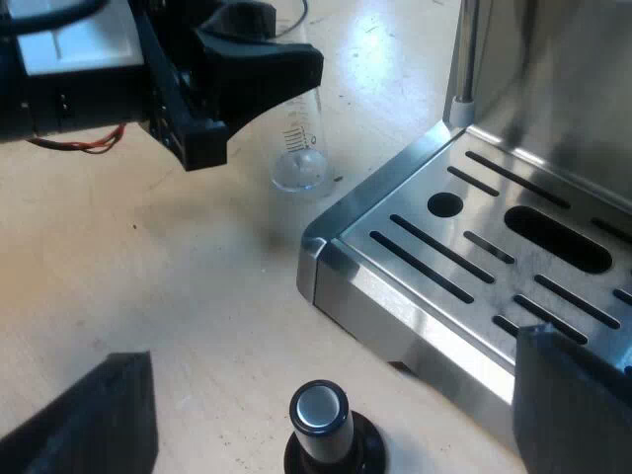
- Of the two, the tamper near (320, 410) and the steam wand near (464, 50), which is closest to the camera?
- The tamper is in front.
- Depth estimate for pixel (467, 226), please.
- Somewhere near 0.315 meters.
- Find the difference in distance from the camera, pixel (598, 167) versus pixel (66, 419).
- Roughly 0.229 meters.
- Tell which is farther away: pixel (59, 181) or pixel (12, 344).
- I'd go with pixel (59, 181).
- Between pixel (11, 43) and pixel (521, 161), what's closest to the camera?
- Pixel (11, 43) is nearer.
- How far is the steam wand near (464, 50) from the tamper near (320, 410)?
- It's about 0.186 meters.
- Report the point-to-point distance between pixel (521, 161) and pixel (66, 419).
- I get 0.304 meters.
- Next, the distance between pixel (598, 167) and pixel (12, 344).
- Looks like 0.352 meters.
